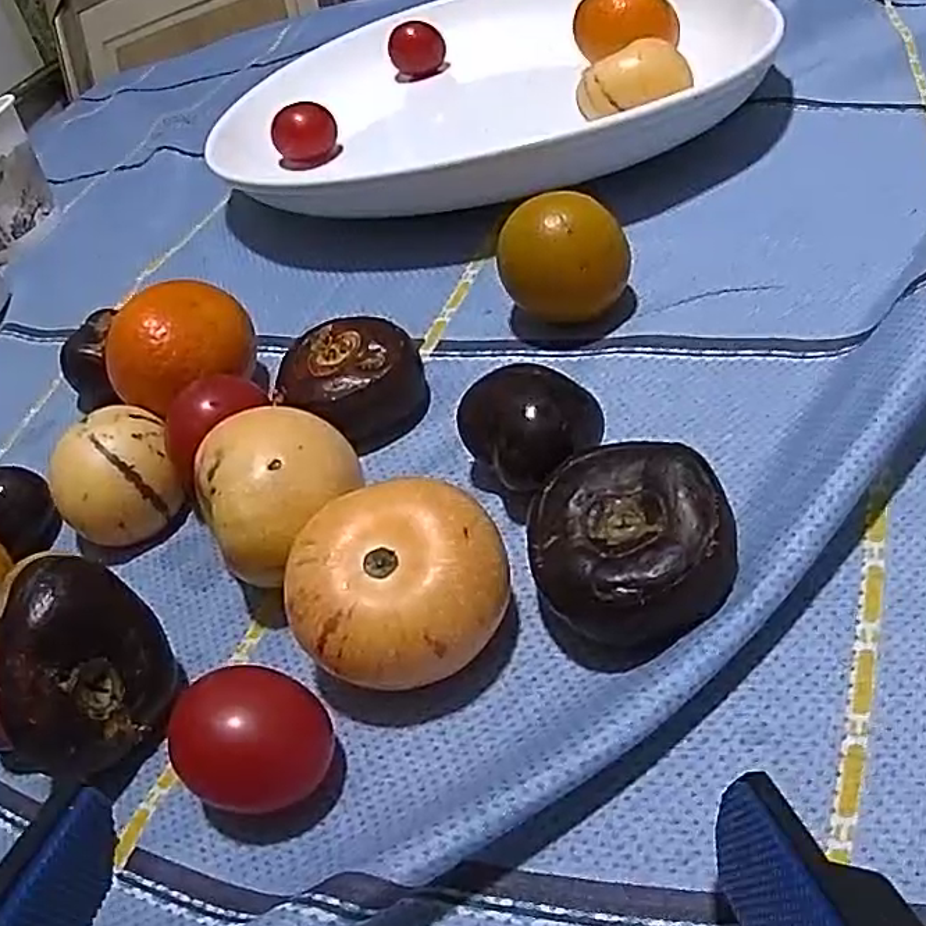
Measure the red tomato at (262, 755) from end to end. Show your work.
Actual size ≈ 3.1 cm
Edge pixels: (198, 679), (303, 805)
Size in the image = sqrt((303 - 198)^2 + (805 - 679)^2) = 164 px
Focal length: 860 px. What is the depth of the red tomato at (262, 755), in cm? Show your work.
Depth = focal length * actual size / size in the image = 860 * 3.1 / 164 = 16.3 cm
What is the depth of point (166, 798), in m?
0.17
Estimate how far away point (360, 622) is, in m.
0.16
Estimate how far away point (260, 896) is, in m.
0.15
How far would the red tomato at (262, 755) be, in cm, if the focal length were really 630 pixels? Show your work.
Depth = focal length * actual size / size in the image = 630 * 3.1 / 164 = 11.9 cm
